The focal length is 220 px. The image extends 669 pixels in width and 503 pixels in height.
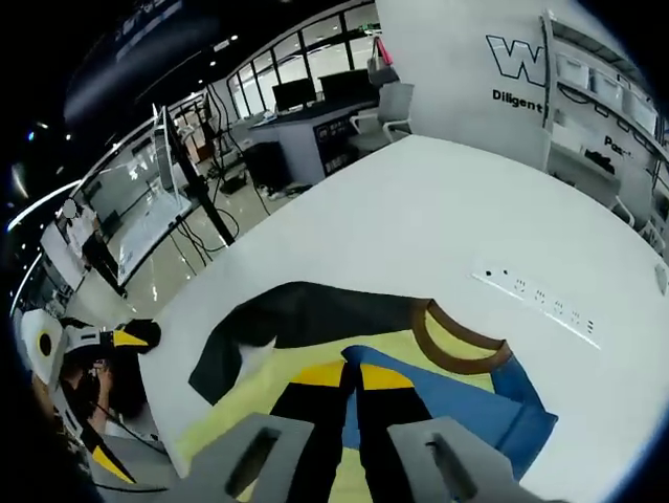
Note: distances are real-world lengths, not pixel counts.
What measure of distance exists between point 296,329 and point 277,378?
73 mm

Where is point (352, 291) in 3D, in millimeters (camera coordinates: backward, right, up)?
(-319, 26, -59)

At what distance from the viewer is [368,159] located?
672mm

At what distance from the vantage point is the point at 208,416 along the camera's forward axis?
0.691 feet

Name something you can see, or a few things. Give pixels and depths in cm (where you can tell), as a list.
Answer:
- black sleeve [305,313]: 29.8 cm
- white power strip [543,305]
- collar [459,341]: 22.5 cm

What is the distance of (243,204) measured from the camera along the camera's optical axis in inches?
95.17

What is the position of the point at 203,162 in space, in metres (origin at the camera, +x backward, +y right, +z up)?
(-4.610, -3.363, 2.287)

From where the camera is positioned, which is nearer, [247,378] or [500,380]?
[500,380]

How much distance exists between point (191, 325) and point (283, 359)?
222 millimetres

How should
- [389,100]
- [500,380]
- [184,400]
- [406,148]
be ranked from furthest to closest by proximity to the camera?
[389,100], [406,148], [184,400], [500,380]

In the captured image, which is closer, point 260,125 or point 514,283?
point 514,283

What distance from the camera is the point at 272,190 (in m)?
2.224

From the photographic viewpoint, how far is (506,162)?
54.3 centimetres

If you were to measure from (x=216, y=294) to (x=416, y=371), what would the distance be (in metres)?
0.370

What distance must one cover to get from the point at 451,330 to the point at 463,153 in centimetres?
65.6

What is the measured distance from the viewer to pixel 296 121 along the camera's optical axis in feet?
5.684

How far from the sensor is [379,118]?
1.798 m

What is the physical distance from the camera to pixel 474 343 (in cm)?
21.5
